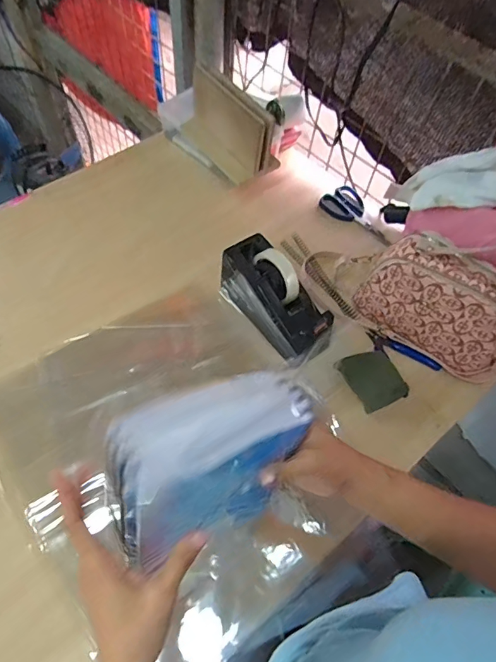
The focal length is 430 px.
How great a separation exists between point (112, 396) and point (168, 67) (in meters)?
0.934

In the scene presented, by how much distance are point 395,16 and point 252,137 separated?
284mm

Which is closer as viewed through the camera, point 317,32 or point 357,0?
point 357,0

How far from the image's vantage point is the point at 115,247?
81.6 centimetres

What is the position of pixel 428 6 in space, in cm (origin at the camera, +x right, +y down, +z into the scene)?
(27.4, -49.1, 72.1)

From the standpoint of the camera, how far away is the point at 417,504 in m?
0.391

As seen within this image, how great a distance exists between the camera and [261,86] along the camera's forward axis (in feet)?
3.476

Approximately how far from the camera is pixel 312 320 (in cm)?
68.0

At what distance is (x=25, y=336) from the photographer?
2.338 ft

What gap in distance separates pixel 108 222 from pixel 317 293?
1.373ft

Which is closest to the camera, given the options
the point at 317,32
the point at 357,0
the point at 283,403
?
the point at 283,403

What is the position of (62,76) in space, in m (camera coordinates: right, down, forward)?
(-0.742, -1.008, 1.792)

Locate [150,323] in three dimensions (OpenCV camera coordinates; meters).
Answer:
(-0.162, -0.011, 0.716)

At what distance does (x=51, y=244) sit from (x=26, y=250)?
44mm

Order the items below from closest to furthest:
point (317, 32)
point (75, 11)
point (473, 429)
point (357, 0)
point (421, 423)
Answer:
1. point (421, 423)
2. point (357, 0)
3. point (317, 32)
4. point (473, 429)
5. point (75, 11)

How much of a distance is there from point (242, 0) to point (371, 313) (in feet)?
2.405

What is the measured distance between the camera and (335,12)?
81.5 centimetres

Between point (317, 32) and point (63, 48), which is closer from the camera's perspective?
point (317, 32)

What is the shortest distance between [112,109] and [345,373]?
4.506 feet

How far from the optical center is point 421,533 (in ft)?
1.265

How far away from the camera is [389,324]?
2.400 ft

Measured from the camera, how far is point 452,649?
0.723ft

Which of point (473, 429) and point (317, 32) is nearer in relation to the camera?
point (317, 32)
